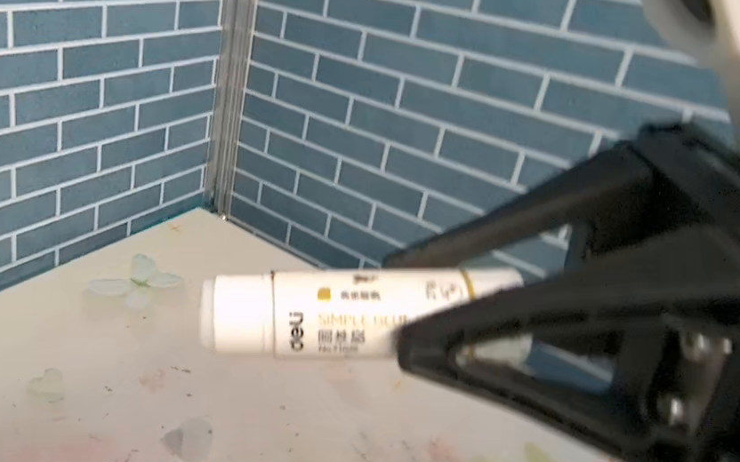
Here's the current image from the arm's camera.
What's the depth to the white glue stick located at (x=301, y=322)?
approximately 175 millimetres
Estimate how far from the lens the spot at (x=728, y=23) is.
approximately 144 millimetres
The spot at (x=437, y=178) to the white glue stick located at (x=301, y=322), how far?
approximately 619 millimetres
If I drew a straight line from the spot at (x=728, y=23) to the spot at (x=361, y=43), how long would it be?
approximately 656 millimetres
Give me the depth of the spot at (x=410, y=59).
approximately 750 millimetres
Is the spot at (x=437, y=178) or the spot at (x=93, y=306) the nearer one?
the spot at (x=93, y=306)
What distance is the spot at (x=53, y=35) from the camera at?
approximately 572 millimetres
